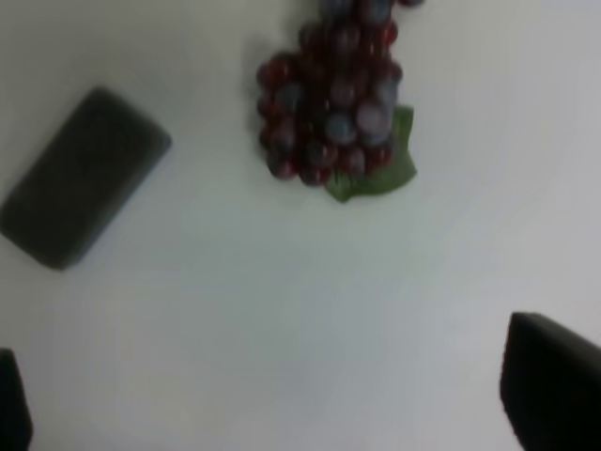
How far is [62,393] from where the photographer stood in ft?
1.300

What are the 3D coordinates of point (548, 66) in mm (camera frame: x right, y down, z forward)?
(148, -105, 356)

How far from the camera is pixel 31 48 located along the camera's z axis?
0.369 meters

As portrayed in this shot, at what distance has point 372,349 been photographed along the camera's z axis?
0.382 meters

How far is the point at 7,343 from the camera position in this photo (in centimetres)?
39.4

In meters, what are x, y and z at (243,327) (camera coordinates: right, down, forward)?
(-0.042, 0.060, 0.384)

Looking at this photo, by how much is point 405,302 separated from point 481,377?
0.070m

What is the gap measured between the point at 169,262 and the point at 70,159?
88 millimetres

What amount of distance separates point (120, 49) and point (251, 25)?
84mm

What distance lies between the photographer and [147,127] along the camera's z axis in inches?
13.85

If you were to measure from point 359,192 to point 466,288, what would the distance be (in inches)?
3.69

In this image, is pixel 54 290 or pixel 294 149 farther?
pixel 54 290

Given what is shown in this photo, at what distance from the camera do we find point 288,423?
0.391 metres

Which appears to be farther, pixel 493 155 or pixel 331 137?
pixel 493 155

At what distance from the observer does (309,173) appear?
338 millimetres

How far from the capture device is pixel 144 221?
0.379 metres

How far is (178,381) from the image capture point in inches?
15.40

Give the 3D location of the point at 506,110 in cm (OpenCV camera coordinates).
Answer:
(12.4, -7.9, 36.0)

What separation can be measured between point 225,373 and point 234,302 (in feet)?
0.162

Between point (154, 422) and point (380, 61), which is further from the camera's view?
point (154, 422)

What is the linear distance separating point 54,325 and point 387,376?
0.225m
